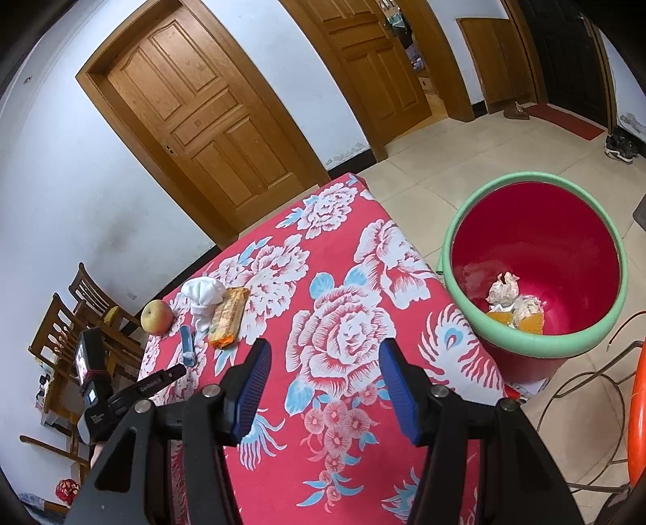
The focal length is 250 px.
Compute the depth of the spot at column 447, row 233 in camera coordinates. Answer: 27.5 cm
What's the depth of the spot at column 158, row 303 in this frame? Answer: 40.2 cm
The spot at column 331, row 104 and the spot at column 421, row 307: which of them is farther from the lens? Answer: the spot at column 331, row 104
camera to the spot at column 240, row 79 distance pls Answer: 117.3 cm
How far back from the lens is the spot at column 460, row 211? Answer: 27.7 cm
The spot at column 149, row 343 is how far from the camera? Answer: 44.4 cm
